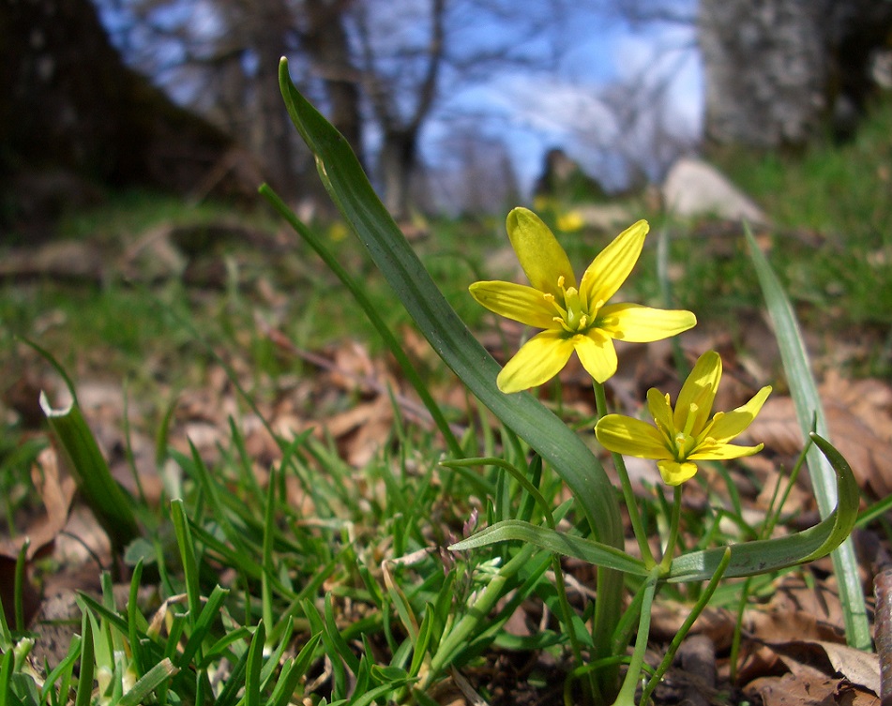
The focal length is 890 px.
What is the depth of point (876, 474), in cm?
15.5
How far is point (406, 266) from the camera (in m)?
0.105
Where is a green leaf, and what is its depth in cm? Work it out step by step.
Position in the image: (457, 336)
Endpoints: (279, 73), (621, 589)
Size in pixels = √((621 − 279)² + (589 − 73)²) = 619 px
Real size ≈ 7.2 cm
Distance = focal length × real size ÷ size in pixels = 890 × 7.2 ÷ 619 = 10.4 cm
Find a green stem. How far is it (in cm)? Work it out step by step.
Position in the image: (626, 484)
Endpoints: (594, 381), (650, 568)
Size in pixels = √((650 − 594)² + (568 − 381)²) = 195 px
Real size ≈ 2.2 cm
Distance = focal length × real size ÷ size in pixels = 890 × 2.2 ÷ 195 = 10.0 cm
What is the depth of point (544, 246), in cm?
10.2
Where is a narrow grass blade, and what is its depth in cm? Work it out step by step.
Position in the image: (814, 457)
Endpoints: (749, 232), (865, 648)
Size in pixels = √((865 − 749)² + (648 − 232)²) = 432 px
Real size ≈ 6.1 cm
Distance = focal length × real size ÷ size in pixels = 890 × 6.1 ÷ 432 = 12.6 cm
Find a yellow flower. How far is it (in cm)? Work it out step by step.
Position in the image: (571, 306)
Endpoints: (470, 289), (695, 322)
Size in pixels = √((695 − 470)² + (322 − 289)²) = 227 px
Real size ≈ 2.6 cm
Distance = focal length × real size ÷ size in pixels = 890 × 2.6 ÷ 227 = 10.2 cm
